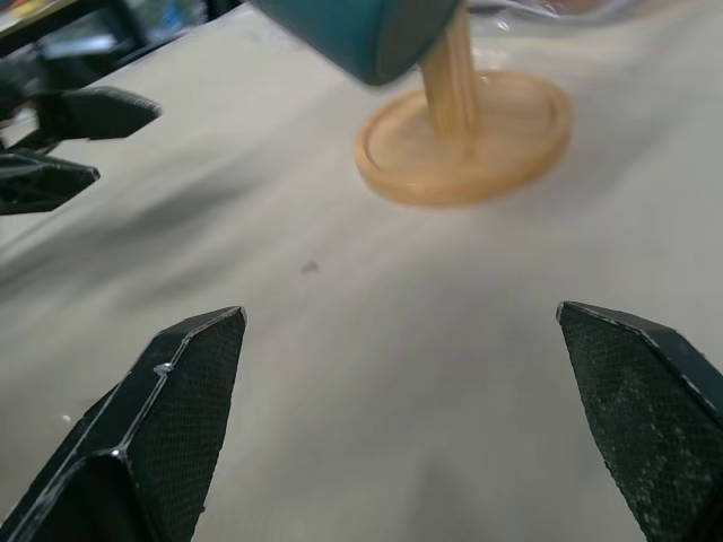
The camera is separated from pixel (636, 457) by 0.07 m.
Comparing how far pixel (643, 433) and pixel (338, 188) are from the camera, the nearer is pixel (643, 433).
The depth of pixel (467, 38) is 0.22 m.
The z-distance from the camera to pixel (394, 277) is 0.20 m.
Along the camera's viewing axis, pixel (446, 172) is 0.23 m out.
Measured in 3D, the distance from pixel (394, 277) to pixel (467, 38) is 0.13 m.
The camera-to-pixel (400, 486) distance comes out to 0.13 m.
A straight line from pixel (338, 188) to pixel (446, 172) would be 0.06 m long.
